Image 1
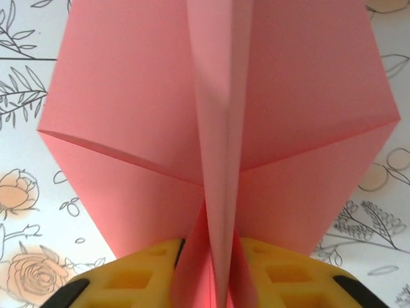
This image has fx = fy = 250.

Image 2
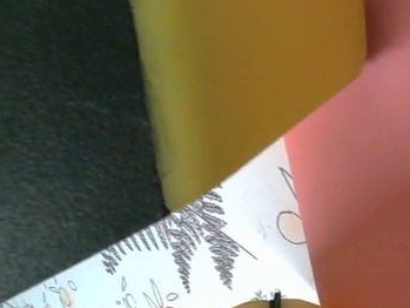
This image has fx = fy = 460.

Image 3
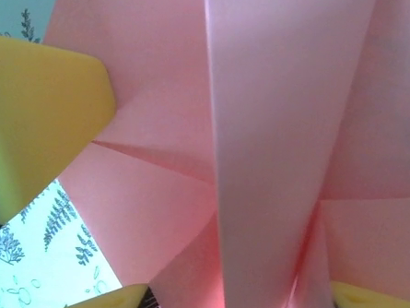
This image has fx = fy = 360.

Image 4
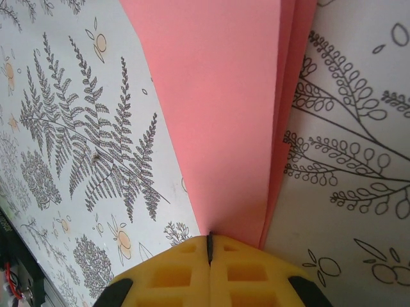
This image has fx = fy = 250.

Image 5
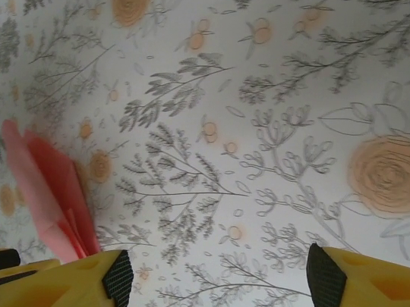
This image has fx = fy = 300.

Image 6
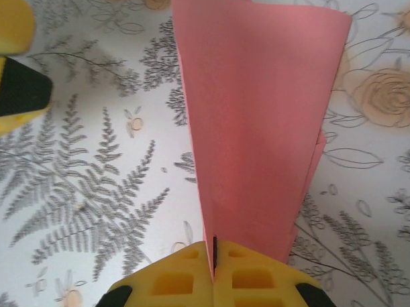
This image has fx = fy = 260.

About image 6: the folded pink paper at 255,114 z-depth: 12 centimeters
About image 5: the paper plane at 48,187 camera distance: 30 centimeters
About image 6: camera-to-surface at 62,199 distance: 16 centimeters
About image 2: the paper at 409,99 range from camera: 7 centimeters
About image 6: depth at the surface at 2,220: 17 centimeters
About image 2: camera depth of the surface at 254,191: 11 centimeters
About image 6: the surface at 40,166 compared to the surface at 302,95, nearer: the surface at 302,95
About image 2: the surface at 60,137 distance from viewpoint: 5 centimeters
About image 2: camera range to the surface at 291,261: 10 centimeters
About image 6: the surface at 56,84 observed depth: 18 centimeters
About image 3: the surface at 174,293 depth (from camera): 9 centimeters
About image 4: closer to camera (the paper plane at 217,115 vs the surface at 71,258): the paper plane at 217,115
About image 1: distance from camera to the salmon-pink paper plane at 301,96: 8 centimeters
